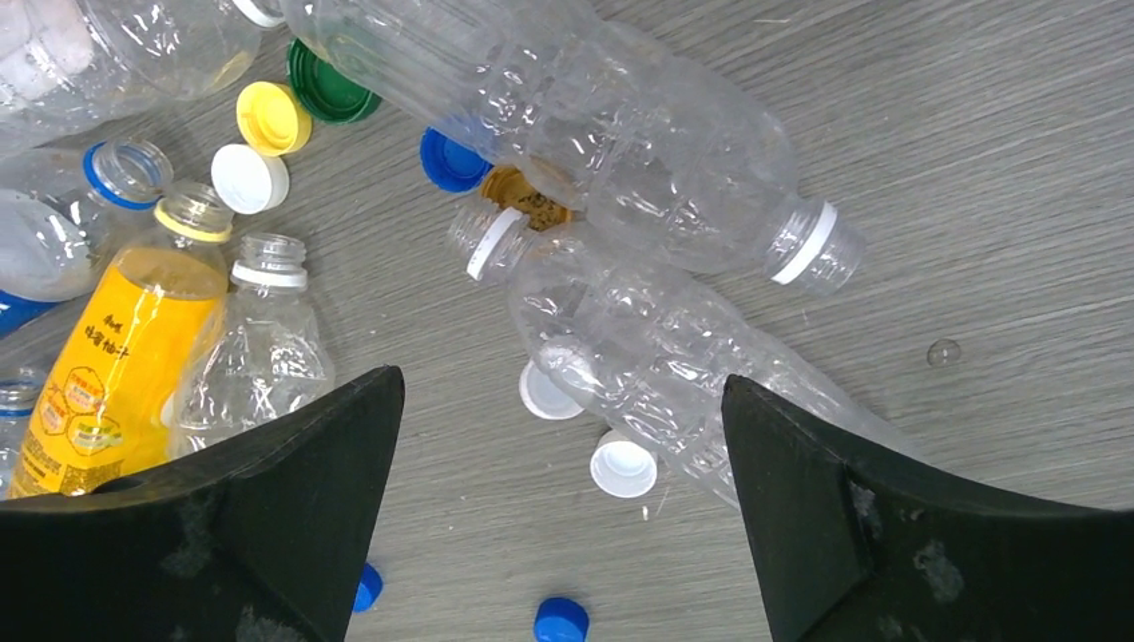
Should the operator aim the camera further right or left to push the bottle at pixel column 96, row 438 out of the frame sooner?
right
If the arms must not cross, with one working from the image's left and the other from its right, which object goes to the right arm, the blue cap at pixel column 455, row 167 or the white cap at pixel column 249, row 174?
the blue cap
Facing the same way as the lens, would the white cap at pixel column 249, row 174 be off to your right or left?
left
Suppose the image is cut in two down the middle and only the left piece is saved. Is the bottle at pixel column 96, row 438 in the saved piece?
yes
